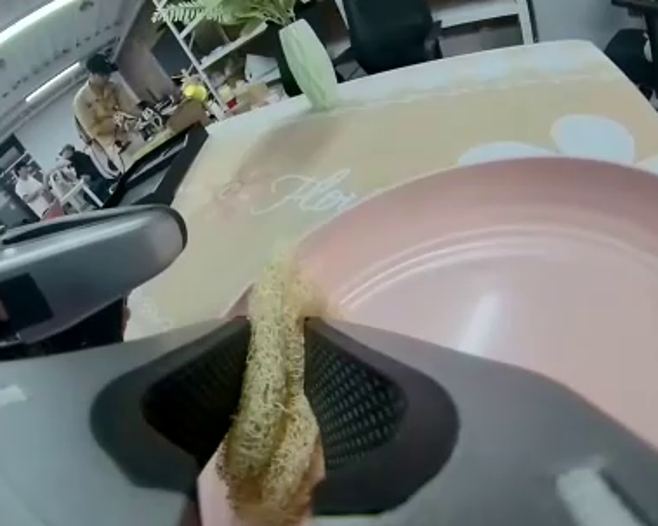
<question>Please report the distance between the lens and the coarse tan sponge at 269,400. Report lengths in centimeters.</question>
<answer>11.3 centimeters</answer>
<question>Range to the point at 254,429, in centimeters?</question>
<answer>10.7 centimeters</answer>
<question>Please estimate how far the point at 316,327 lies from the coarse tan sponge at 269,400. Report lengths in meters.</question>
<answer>0.040 meters</answer>
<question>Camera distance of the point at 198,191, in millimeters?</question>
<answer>328 millimeters</answer>
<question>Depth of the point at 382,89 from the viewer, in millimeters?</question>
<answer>293 millimeters</answer>
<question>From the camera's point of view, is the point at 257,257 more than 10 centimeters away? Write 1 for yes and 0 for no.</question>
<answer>1</answer>
